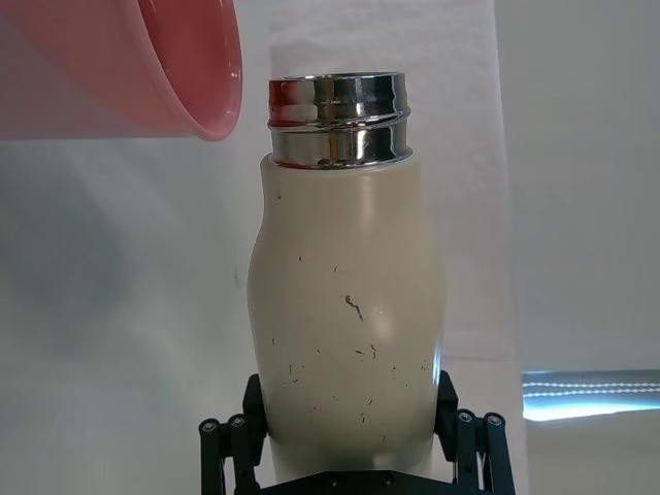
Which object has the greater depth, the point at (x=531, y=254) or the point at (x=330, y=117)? Probably the point at (x=531, y=254).
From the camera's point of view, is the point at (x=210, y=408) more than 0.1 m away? Yep
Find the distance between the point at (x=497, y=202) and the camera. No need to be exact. Roughly 0.53 m.
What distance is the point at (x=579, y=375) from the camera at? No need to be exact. The camera is 0.71 m from the point at (x=579, y=375).
